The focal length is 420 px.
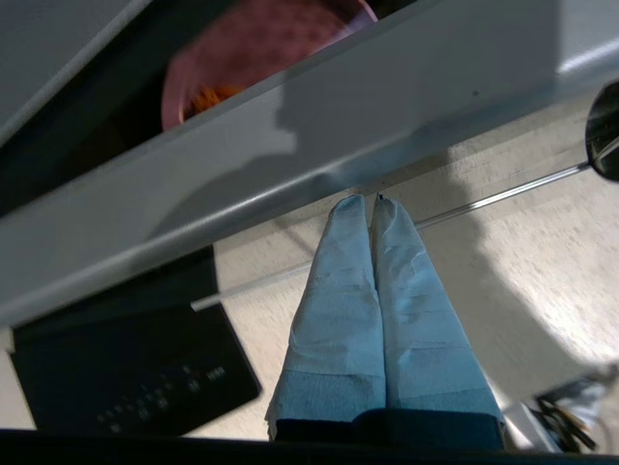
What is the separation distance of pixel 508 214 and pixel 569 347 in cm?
11.6

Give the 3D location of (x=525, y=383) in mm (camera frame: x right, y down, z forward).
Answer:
(179, 125, 334)

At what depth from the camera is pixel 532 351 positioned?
331 mm

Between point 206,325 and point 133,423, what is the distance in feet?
0.511

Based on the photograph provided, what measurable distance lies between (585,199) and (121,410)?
516 millimetres

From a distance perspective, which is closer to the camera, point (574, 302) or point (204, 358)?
point (574, 302)

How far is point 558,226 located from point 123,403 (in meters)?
0.483

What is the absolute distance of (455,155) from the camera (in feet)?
1.158

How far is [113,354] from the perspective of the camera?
481 mm

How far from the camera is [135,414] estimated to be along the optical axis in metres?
0.472

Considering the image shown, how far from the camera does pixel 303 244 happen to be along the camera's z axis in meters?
0.395

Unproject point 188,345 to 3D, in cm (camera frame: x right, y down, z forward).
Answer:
(-12.8, 11.9, 44.3)

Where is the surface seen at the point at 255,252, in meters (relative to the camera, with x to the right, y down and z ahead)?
(-0.053, 0.020, 0.412)

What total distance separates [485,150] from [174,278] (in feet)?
1.085

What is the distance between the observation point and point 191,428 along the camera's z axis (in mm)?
446

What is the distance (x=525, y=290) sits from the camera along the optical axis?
333 millimetres

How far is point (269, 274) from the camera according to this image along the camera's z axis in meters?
0.411

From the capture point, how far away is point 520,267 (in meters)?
0.334

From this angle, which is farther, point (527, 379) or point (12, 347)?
point (12, 347)

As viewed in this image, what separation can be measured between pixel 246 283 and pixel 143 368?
164 millimetres
